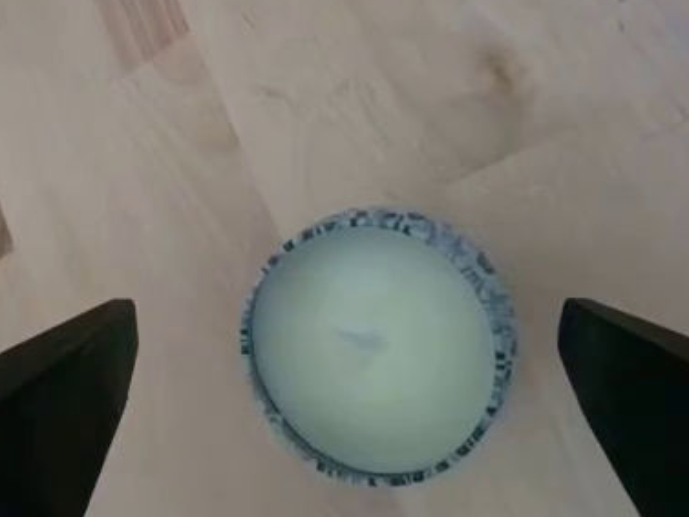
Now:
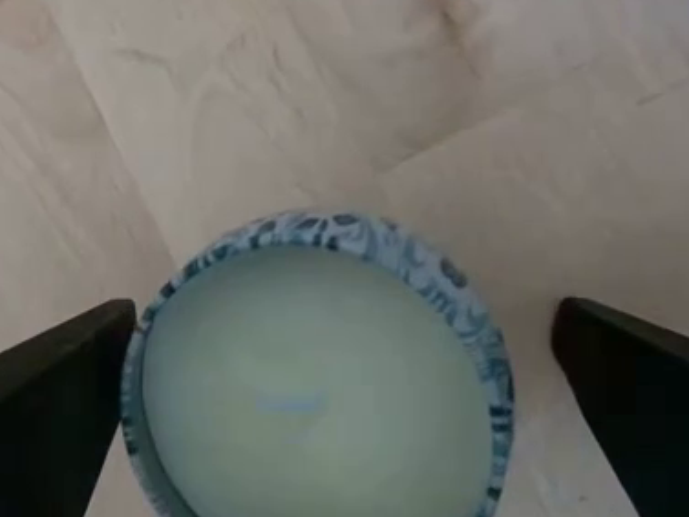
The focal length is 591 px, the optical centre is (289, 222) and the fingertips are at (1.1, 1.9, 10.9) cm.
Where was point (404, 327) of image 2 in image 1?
[445, 293]
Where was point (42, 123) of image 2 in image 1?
[189, 138]
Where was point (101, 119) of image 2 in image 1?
[235, 137]
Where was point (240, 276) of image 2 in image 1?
[337, 248]
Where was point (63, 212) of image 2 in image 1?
[199, 205]
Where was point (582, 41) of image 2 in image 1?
[600, 93]
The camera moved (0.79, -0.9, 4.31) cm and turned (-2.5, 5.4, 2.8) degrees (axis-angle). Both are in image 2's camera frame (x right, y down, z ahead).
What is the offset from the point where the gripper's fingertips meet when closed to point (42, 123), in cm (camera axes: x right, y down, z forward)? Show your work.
Match in image 1: (189, 138)
Lens distortion: small
Corrected for the turn = (189, 138) rotated by (2.5, -5.4, -2.8) degrees = (125, 116)
Disparity in x = 125 − 42 = 83 px
Pixels from centre = 125 − 289 = -164 px
Depth = (focal length × move right − pixels from centre × move ahead) / disparity = (591 × 0.79 − (-164) × 4.31) / 83 = (466.89 − (-706.84)) / 83 = 1173.73 / 83 = 14.1 cm
Right of the camera = (x − centre x) × depth / focal length = (42 − 289) × 14.1 / 591 = -5.9 cm
Down from the camera = (y − centre y) × depth / focal length = (123 − 222) × 14.1 / 591 = -2.4 cm
Offset = (right, down, depth) − fingertips = (-5.9, -2.4, 14.1) − (1.1, 1.9, 10.9) = (-7.0, -4.3, 3.2) cm
Between the fingers? no
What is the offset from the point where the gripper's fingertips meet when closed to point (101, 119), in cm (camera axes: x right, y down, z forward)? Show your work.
Match in image 1: (235, 137)
Lens distortion: small
Corrected for the turn = (235, 137) rotated by (2.5, -5.4, -2.8) degrees = (173, 113)
Disparity in x = 173 − 101 = 72 px
Pixels from centre = 173 − 289 = -116 px
Depth = (focal length × move right − pixels from centre × move ahead) / disparity = (591 × 0.79 − (-116) × 4.31) / 72 = (466.89 − (-499.96)) / 72 = 966.85 / 72 = 13.4 cm
Right of the camera = (x − centre x) × depth / focal length = (101 − 289) × 13.4 / 591 = -4.3 cm
Down from the camera = (y − centre y) × depth / focal length = (119 − 222) × 13.4 / 591 = -2.3 cm
Offset = (right, down, depth) − fingertips = (-4.3, -2.3, 13.4) − (1.1, 1.9, 10.9) = (-5.4, -4.2, 2.5) cm
Between the fingers? no
